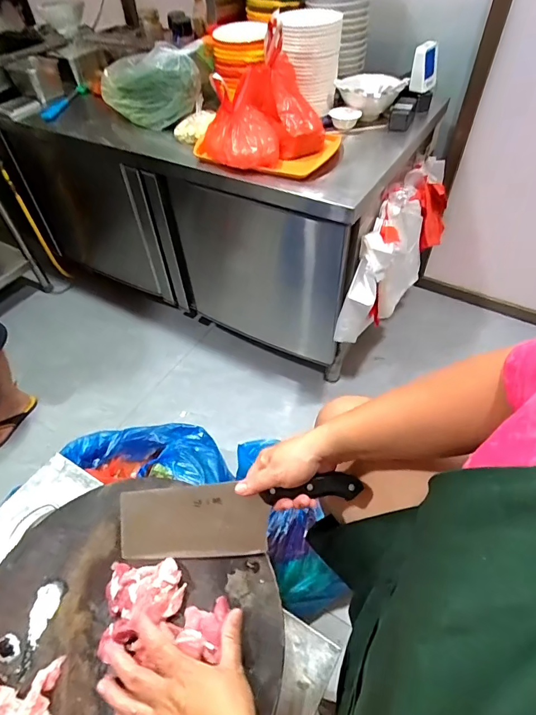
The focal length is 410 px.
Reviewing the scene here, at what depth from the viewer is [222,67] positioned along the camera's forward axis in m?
1.228

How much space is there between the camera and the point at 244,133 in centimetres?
101.5

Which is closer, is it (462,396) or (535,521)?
(535,521)

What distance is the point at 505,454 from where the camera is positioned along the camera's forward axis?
23.3 centimetres

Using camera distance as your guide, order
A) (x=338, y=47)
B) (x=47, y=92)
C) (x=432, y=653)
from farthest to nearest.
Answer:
(x=47, y=92) > (x=338, y=47) > (x=432, y=653)

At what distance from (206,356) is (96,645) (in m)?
1.249

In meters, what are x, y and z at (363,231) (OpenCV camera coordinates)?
(0.268, -0.355, 1.144)

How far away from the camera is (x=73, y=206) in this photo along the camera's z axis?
69.76 inches

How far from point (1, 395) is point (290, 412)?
1.058 m

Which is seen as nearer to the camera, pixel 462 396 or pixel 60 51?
pixel 462 396

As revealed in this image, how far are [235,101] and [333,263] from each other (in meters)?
0.479

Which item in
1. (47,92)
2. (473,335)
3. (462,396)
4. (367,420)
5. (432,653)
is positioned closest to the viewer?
(432,653)

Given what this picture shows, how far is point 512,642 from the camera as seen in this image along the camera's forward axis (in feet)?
0.578

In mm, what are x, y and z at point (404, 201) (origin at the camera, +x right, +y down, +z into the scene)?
(387, -443, 1151)

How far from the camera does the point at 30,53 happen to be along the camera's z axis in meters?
1.414

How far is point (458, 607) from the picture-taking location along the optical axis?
0.200 metres

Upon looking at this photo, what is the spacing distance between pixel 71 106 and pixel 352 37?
3.323 feet

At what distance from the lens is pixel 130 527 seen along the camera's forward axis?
48.2 cm

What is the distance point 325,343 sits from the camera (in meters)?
1.407

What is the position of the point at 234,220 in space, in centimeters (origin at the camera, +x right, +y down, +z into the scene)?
(-9.9, -40.3, 119.3)

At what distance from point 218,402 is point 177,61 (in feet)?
3.510

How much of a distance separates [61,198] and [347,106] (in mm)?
1241
